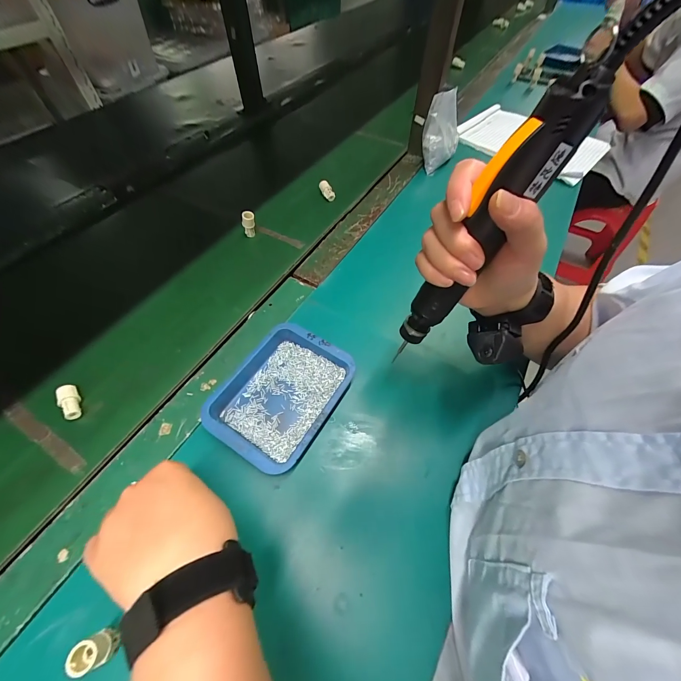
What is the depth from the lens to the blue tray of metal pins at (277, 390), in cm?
35.9
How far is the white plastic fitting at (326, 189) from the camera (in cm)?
60.0
